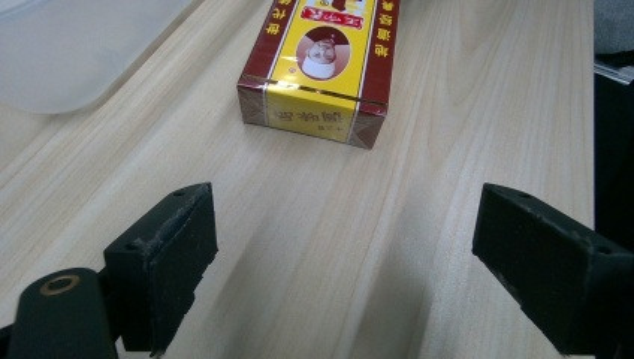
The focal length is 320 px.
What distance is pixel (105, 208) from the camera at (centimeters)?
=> Around 12.1 centimeters.
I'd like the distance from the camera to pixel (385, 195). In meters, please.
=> Around 0.134 meters.
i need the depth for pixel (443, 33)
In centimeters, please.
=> Around 18.5 centimeters.
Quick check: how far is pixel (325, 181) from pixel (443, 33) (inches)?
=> Around 4.8 inches.
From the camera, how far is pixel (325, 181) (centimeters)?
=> Around 13.4 centimeters.
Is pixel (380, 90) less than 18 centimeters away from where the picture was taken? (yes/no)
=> Yes.
